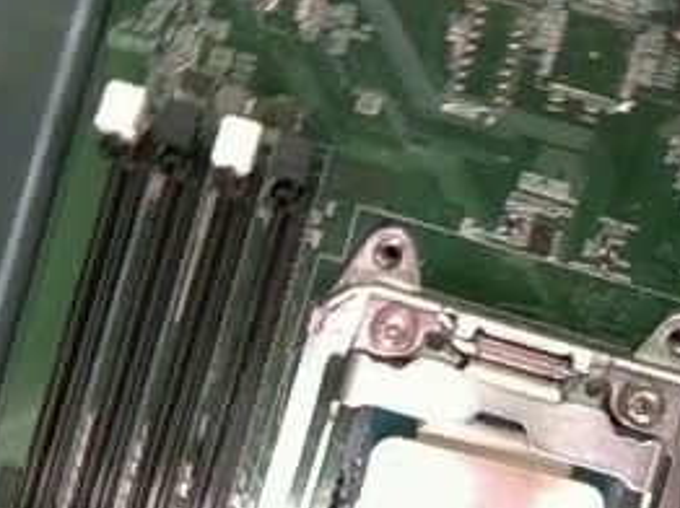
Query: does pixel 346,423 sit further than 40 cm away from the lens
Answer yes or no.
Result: no
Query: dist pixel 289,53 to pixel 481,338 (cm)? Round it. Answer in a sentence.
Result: The straight-line distance between pixel 289,53 and pixel 481,338 is 6 cm.
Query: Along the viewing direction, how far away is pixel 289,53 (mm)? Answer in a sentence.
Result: Measured from the camera, pixel 289,53 is 190 mm away.
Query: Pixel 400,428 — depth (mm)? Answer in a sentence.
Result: The distance between the lens and pixel 400,428 is 188 mm.
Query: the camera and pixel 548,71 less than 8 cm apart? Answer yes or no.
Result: no
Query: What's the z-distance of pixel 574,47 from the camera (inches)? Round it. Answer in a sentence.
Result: Along the camera's viewing axis, pixel 574,47 is 7 in out.
